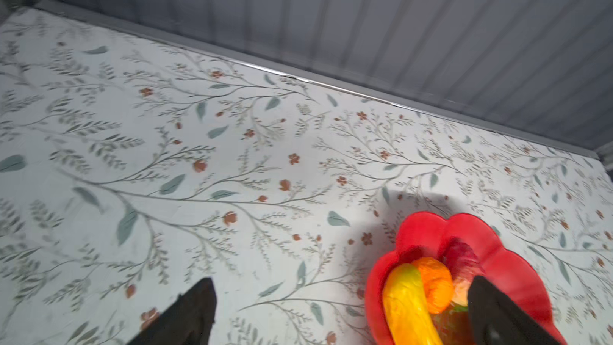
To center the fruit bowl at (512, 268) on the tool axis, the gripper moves 22.6 centimetres to the right and 19.6 centimetres down.
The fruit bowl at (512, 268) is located 34.2 centimetres from the end effector's fingertips.
